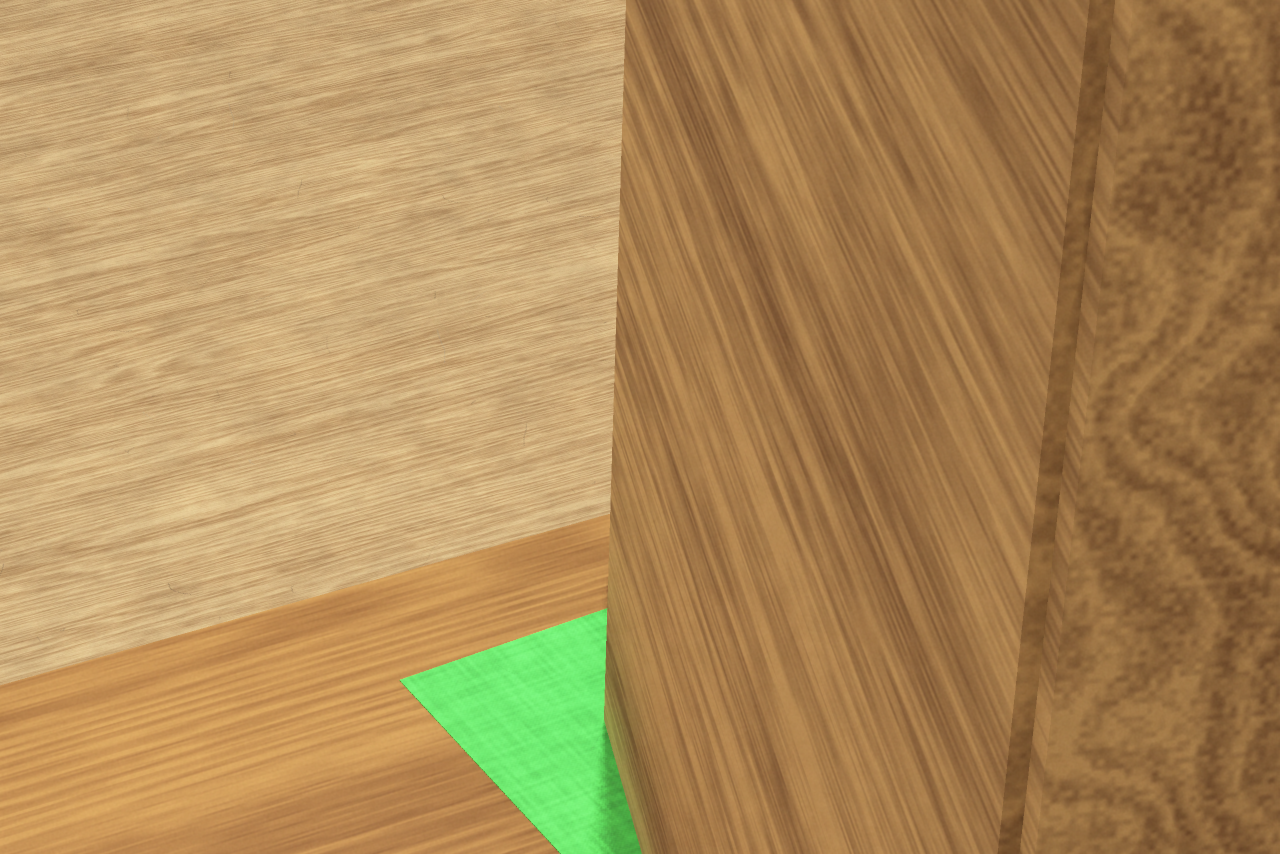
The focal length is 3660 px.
Q1. Is the spot at 9,580 more in the foreground than the spot at 624,221? Return a boolean.
A1. false

Q2. How far from the spot at 624,221 is the spot at 1262,85 in meters?
A2. Estimated: 0.378 metres.

Q3. I'd like the distance from the camera to the spot at 1262,85. Use meters.
A3. Depth: 0.483 metres.

